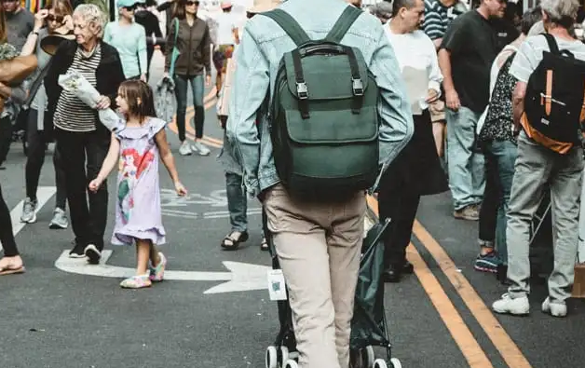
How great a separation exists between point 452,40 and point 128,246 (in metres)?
2.96

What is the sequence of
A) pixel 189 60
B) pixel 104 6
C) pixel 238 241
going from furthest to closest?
pixel 104 6 → pixel 189 60 → pixel 238 241

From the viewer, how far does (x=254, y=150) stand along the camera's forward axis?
4914 mm

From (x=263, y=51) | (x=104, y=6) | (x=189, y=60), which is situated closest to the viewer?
(x=263, y=51)

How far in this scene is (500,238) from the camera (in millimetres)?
9768

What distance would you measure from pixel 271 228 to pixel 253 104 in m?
0.44

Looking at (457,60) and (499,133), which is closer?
(499,133)

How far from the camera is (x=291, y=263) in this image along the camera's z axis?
499 centimetres

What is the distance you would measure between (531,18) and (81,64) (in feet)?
10.7

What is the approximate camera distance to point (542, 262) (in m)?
9.77

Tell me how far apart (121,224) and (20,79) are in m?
1.17

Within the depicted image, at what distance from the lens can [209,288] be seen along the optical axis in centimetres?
931

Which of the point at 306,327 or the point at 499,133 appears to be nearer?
the point at 306,327

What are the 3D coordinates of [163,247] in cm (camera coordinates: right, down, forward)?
(-95, 47, 1086)

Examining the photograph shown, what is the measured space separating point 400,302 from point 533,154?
1.28 m

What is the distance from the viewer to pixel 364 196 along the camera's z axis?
5166mm

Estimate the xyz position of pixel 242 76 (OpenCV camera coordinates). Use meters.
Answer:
(-0.17, -0.36, 4.94)

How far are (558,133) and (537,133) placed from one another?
118 millimetres

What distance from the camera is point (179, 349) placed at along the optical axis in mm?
7607

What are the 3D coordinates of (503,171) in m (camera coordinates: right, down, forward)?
(1.36, -0.08, 9.60)

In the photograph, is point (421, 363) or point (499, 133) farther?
point (499, 133)

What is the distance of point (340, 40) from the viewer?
4.94 metres

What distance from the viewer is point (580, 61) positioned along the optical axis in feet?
26.7
